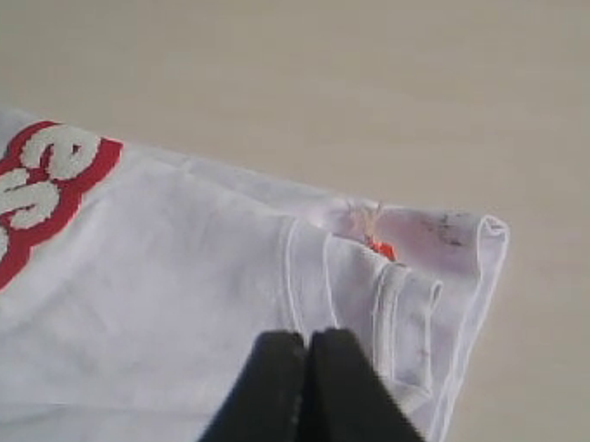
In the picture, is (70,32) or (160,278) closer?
(160,278)

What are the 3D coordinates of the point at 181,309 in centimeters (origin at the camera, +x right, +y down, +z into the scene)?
(-5.4, 4.2, 41.3)

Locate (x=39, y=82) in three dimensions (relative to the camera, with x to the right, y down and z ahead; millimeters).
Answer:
(-169, -92, 562)

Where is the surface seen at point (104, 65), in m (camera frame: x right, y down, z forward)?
(-0.128, -0.105, 0.570)

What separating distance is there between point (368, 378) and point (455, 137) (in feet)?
1.348

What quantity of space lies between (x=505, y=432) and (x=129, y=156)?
233 mm

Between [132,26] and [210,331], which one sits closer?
[210,331]

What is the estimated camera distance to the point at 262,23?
58.9 centimetres

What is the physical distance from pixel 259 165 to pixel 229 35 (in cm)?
13.3

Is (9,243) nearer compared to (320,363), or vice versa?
(320,363)

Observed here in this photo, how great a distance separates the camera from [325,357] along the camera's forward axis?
0.350ft

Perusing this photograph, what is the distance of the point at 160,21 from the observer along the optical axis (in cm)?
60.0

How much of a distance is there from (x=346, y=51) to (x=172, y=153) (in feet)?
0.470

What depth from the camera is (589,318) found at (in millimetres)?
410

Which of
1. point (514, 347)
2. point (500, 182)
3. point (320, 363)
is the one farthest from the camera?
point (500, 182)

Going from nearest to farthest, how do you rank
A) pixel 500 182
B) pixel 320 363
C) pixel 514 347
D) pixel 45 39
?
pixel 320 363 < pixel 514 347 < pixel 500 182 < pixel 45 39

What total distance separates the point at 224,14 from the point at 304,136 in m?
0.145

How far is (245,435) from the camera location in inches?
3.51

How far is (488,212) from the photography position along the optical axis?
458mm

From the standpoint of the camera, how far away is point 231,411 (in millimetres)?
94

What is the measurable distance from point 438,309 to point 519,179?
110 mm

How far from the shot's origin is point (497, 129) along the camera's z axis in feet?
1.640

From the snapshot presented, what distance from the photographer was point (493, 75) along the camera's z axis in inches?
21.01
